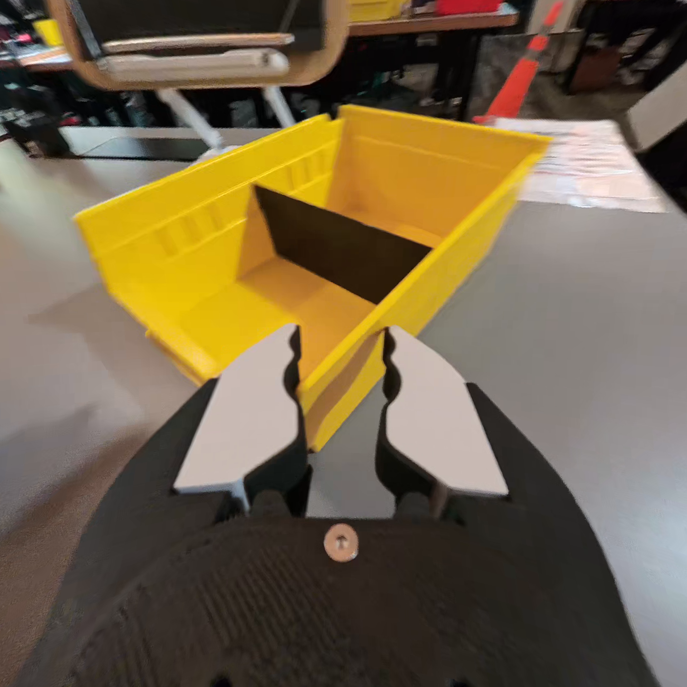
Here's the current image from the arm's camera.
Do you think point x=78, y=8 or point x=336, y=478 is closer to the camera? Point x=336, y=478.
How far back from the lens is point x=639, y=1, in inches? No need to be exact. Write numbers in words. One hundred inches.
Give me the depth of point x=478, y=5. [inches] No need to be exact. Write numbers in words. Forty-six inches.
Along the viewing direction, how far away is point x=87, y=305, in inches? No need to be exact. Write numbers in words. Eleven inches.
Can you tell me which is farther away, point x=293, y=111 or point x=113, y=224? Point x=293, y=111.
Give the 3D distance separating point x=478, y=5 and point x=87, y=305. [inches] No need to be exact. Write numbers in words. Seventy inches.
